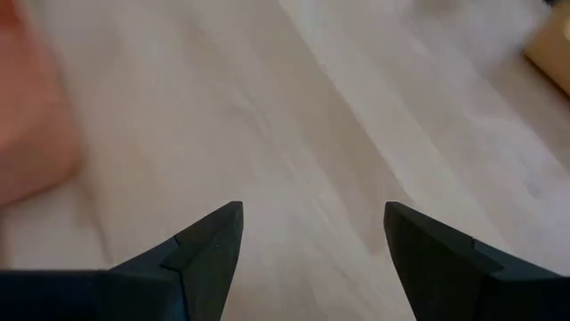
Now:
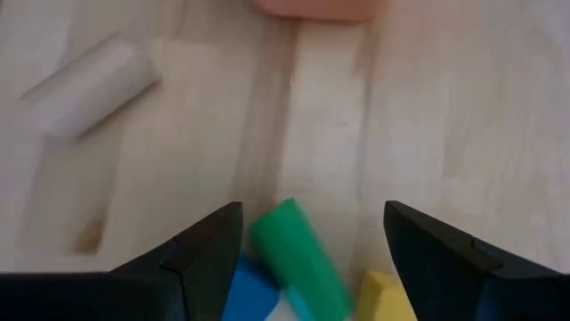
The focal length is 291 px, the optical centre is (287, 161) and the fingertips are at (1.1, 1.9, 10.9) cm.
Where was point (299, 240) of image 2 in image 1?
out of view
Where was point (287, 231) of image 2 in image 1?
out of view
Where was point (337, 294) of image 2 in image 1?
out of view
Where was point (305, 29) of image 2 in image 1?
[8, 217]
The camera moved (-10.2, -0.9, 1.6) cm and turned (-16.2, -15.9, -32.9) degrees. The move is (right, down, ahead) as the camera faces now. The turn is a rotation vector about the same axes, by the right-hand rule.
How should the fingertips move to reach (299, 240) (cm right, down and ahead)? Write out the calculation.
Same point in image 1: out of view, so can't triangulate
Depth by eye ≈ 13.4 cm
Right of the camera = (x - centre x) * depth / focal length = (299 - 287) * 13.4 / 291 = 0.6 cm
Down from the camera = (y - centre y) * depth / focal length = (240 - 161) * 13.4 / 291 = 3.6 cm
From the fingertips = (right, down, depth) - fingertips = (0.6, 3.6, 13.4) - (1.1, 1.9, 10.9) = (-0.5, 1.7, 2.5) cm
If I closed now, would that point be between the fingertips? no
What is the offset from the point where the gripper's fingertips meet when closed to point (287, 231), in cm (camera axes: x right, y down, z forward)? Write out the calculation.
Same point in image 1: out of view, so can't triangulate
Depth by eye ≈ 13.4 cm
Right of the camera = (x - centre x) * depth / focal length = (287 - 287) * 13.4 / 291 = 0.0 cm
Down from the camera = (y - centre y) * depth / focal length = (231 - 161) * 13.4 / 291 = 3.2 cm
From the fingertips = (right, down, depth) - fingertips = (0.0, 3.2, 13.4) - (1.1, 1.9, 10.9) = (-1.1, 1.3, 2.5) cm
If I closed now, would that point be between the fingertips? no
